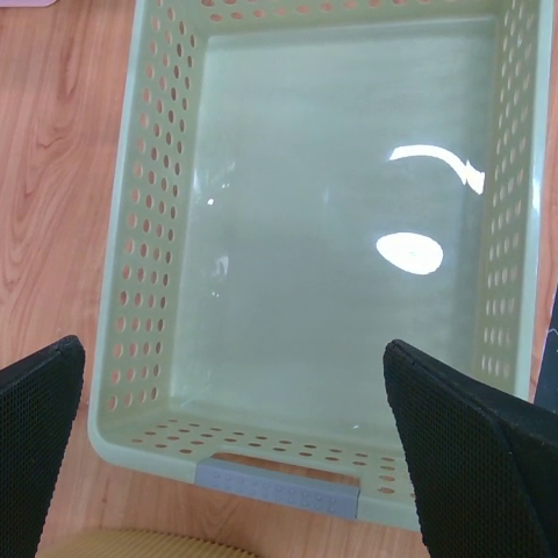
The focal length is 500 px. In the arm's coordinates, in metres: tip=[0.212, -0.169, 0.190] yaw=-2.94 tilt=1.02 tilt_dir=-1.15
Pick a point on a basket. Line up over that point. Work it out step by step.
Basket: at (326, 217)
Spot straight below the gripper: (328, 344)
Error right in the image: about -0.001 m
Error up in the image: about 0.081 m
Image right, in the arm's axes = (cos(yaw), sin(yaw)) = (cos(-2.94), sin(-2.94)) = (-0.980, -0.200)
Image up, in the arm's axes = (-sin(yaw), cos(yaw)) = (0.200, -0.980)
Move = error right * image right + error up * image up = -0.001 * (-0.980, -0.200) + 0.081 * (0.200, -0.980) = (0.017, -0.079) m
Goal = tip + move = (0.212, -0.169) + (0.017, -0.079) = (0.229, -0.248) m
Distance to move = sqrt(0.017^2 + (-0.079)^2) = 0.081 m
Lined up before moving (within 0.02 m)? 0.081 >= 0.02, so no
